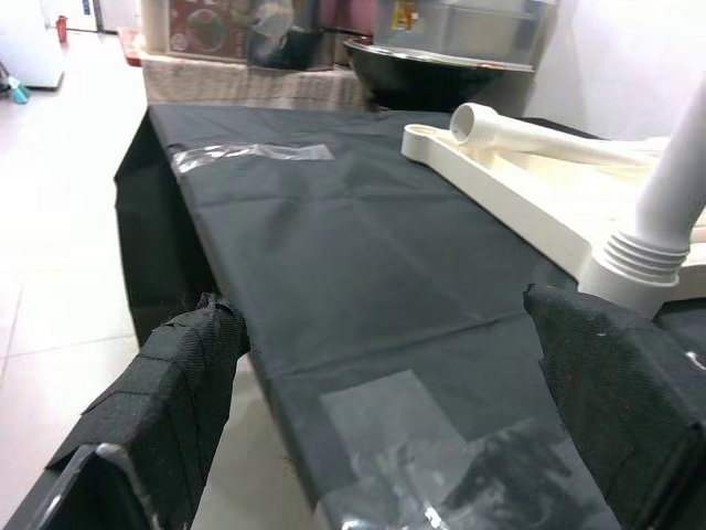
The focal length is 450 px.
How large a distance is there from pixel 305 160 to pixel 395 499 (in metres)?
0.37

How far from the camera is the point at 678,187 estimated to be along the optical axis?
11.09 inches

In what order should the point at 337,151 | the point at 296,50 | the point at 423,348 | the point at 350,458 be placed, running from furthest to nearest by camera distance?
the point at 296,50 > the point at 337,151 > the point at 423,348 > the point at 350,458

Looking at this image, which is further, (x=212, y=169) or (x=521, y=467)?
(x=212, y=169)

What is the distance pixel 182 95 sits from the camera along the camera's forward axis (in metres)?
1.01

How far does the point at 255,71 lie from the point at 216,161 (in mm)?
712

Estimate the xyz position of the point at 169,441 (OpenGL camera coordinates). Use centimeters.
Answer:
(-2.9, -2.8, -6.8)

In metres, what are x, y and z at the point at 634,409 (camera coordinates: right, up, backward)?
(0.042, -0.023, -0.068)

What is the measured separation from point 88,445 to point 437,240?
328mm

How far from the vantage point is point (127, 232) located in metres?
0.70

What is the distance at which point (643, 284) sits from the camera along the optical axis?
300 mm

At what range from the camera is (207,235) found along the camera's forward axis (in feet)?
1.11

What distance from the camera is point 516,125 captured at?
1.674 feet

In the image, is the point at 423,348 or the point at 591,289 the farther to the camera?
the point at 591,289

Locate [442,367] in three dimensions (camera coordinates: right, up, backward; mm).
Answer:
(43, -57, -236)

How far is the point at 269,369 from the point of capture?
0.731 ft

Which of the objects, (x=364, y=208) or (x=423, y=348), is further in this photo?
(x=364, y=208)

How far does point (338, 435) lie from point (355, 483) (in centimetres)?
2.3

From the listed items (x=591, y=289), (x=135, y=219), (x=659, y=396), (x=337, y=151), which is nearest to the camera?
(x=659, y=396)

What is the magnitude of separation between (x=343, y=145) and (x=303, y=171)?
114 mm

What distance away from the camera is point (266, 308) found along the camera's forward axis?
0.26 meters

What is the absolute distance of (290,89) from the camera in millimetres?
1107

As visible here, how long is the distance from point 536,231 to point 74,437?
39.3cm
